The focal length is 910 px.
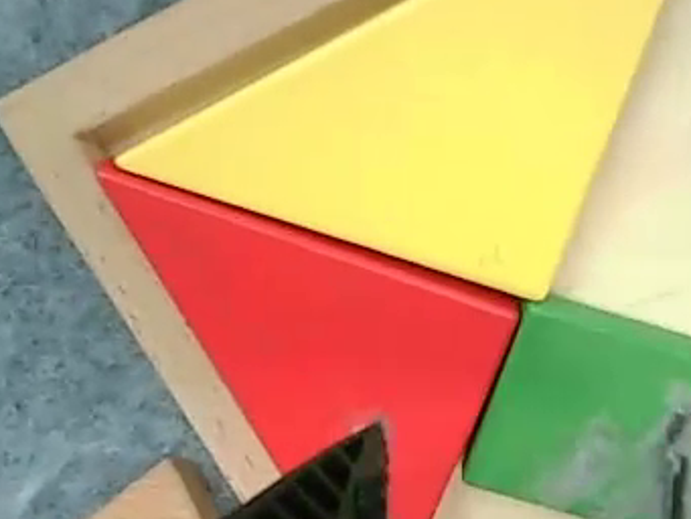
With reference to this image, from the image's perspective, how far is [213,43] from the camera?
0.448 ft

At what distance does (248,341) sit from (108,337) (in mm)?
29

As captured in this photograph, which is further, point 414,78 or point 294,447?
point 294,447

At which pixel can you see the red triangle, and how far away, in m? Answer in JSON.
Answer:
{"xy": [331, 341], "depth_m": 0.147}

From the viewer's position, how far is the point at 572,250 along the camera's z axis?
0.477ft

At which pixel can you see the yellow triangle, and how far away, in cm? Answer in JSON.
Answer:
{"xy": [450, 98], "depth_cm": 13.3}

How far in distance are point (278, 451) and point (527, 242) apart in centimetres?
5.5

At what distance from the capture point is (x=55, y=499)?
0.17 m

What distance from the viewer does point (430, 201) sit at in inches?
5.43

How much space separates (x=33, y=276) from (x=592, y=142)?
9.5cm

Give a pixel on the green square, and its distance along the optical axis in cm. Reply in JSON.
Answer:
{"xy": [602, 420], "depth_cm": 14.6}

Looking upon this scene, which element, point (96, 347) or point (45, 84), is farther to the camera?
point (96, 347)

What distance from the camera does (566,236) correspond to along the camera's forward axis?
0.14 m

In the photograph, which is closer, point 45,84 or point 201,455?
point 45,84

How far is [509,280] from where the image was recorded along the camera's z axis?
0.14 meters

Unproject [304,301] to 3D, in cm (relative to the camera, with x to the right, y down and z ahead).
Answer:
(-0.6, 0.7, 14.6)

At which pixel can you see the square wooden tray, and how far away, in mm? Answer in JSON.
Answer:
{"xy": [67, 136], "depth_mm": 143}

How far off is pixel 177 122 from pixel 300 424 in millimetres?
52

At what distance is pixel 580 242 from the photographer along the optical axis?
14.5 cm

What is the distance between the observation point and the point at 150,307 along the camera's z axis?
150 mm

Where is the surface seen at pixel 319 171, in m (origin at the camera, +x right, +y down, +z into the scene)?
(-0.004, -0.013, 0.139)
